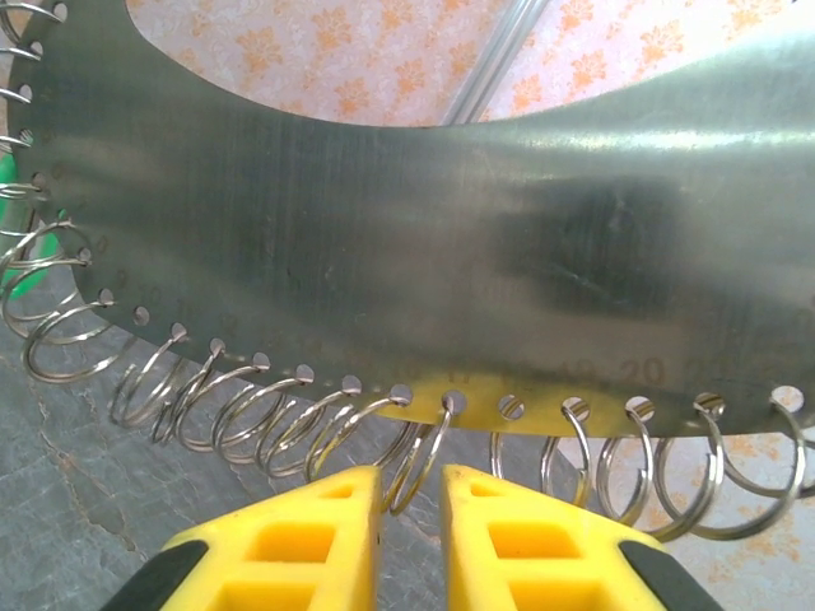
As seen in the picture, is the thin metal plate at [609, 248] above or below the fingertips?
Above.
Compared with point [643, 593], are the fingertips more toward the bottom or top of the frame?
Top.
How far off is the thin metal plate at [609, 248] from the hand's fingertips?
5.5 cm.
